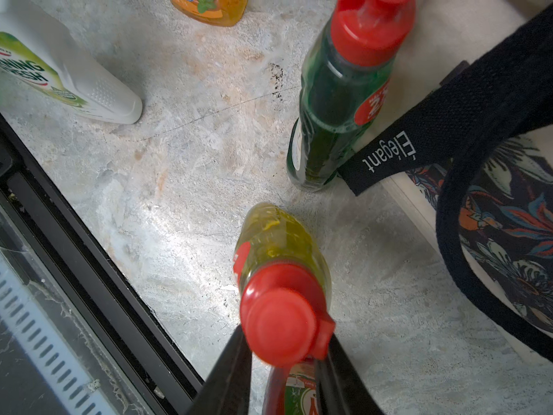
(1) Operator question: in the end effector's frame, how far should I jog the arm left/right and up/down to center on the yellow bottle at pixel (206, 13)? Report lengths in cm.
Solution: left 8.7 centimeters, up 15.4 centimeters
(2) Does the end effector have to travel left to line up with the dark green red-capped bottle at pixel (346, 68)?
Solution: no
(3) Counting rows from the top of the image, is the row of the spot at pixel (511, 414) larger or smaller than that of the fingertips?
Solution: larger
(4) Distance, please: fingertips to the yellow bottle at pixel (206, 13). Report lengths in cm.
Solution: about 32.6 centimeters
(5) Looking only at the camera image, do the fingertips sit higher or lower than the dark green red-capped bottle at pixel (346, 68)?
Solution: lower
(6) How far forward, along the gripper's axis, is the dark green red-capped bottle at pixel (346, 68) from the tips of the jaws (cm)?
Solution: about 5.1 centimeters
